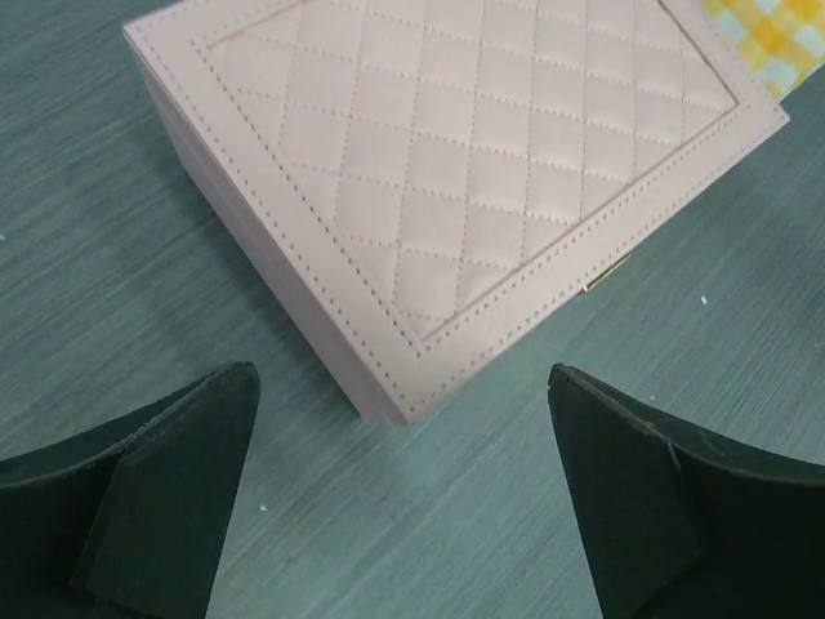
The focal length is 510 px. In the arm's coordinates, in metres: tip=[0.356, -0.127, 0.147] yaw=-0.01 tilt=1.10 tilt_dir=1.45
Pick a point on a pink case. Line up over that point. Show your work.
Pink case: pixel (426, 168)
Where the gripper would land: (387, 381)
Offset right in the image ~ 0.013 m
Offset up in the image ~ 0.080 m
Image right, in the arm's axes = (cos(yaw), sin(yaw)) = (cos(-0.01), sin(-0.01)) = (1.000, -0.010)
Image up, in the arm's axes = (-sin(yaw), cos(yaw)) = (0.010, 1.000)
Move = offset right * image right + offset up * image up = 0.013 * (1.000, -0.010) + 0.080 * (0.010, 1.000) = (0.014, 0.080) m
Target = tip + move = (0.356, -0.127) + (0.014, 0.080) = (0.370, -0.047) m
Distance to move = sqrt(0.014**2 + 0.080**2) = 0.081 m
Lined up already (within 0.02 m)? 0.081 >= 0.02, so no
